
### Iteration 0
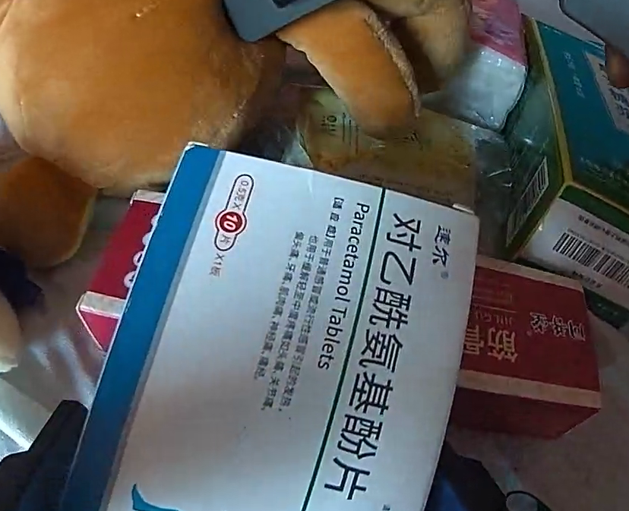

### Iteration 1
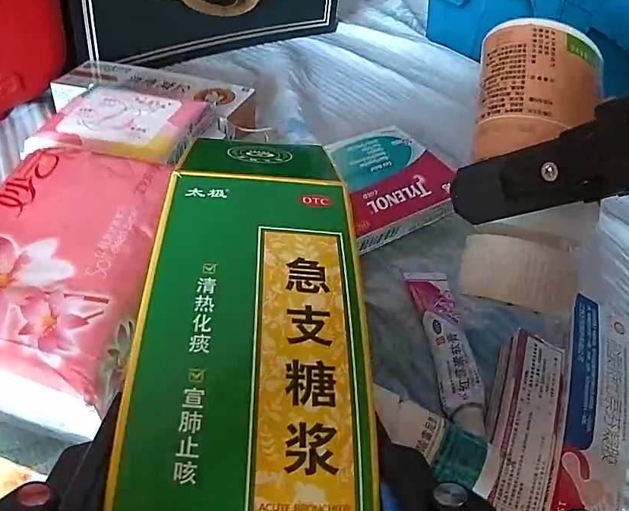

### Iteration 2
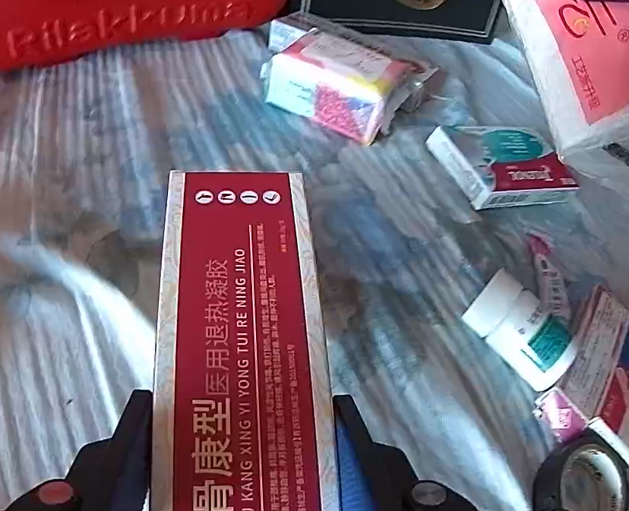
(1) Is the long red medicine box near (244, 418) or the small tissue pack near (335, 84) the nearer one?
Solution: Between the long red medicine box near (244, 418) and the small tissue pack near (335, 84), the one that comes first in depth is the long red medicine box.
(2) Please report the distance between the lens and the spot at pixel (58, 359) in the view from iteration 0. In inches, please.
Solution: The estimated depth of the spot at pixel (58, 359) in the view from iteration 0 from the camera is 4.7 in.
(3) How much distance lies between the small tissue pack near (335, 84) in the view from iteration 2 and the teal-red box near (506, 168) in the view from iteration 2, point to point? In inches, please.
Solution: The distance of the small tissue pack near (335, 84) in the view from iteration 2 from the teal-red box near (506, 168) in the view from iteration 2 is about 5.2 in.
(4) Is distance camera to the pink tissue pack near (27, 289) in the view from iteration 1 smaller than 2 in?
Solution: no
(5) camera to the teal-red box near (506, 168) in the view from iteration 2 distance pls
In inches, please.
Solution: From the lens, the teal-red box near (506, 168) in the view from iteration 2 is about 12.1 in away.
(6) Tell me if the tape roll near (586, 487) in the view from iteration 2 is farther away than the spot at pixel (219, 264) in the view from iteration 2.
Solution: yes
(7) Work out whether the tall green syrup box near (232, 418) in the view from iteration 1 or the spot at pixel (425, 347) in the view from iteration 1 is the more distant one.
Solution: Seen from the camera, of the tall green syrup box near (232, 418) in the view from iteration 1 and the spot at pixel (425, 347) in the view from iteration 1 the further one is the spot at pixel (425, 347) in the view from iteration 1.
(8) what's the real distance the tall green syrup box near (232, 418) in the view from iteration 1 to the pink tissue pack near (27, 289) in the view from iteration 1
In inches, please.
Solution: Straight-line distance, the tall green syrup box near (232, 418) in the view from iteration 1 to the pink tissue pack near (27, 289) in the view from iteration 1: 3.7 in.
